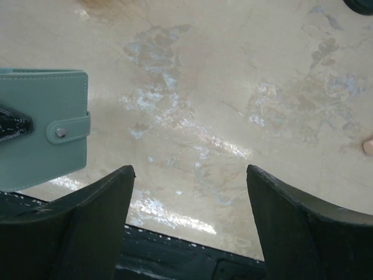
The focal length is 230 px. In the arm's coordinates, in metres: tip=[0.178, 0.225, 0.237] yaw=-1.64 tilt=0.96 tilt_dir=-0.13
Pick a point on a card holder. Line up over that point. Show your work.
Card holder: at (35, 146)
Spot straight below the gripper: (177, 166)
Error right in the picture ≈ -0.125 m
Error up in the picture ≈ 0.019 m
Picture right, in the arm's axes = (cos(yaw), sin(yaw)) = (cos(-1.64), sin(-1.64)) = (-0.069, -0.998)
Picture up, in the arm's axes = (-sin(yaw), cos(yaw)) = (0.998, -0.069)
Move = error right · picture right + error up · picture up = -0.125 · (-0.069, -0.998) + 0.019 · (0.998, -0.069) = (0.028, 0.123) m
Target = tip + move = (0.178, 0.225) + (0.028, 0.123) = (0.206, 0.348) m
Length of the move = √(0.028² + 0.123²) = 0.126 m
Lined up to begin with (within 0.02 m)? 0.126 ≥ 0.02, so no
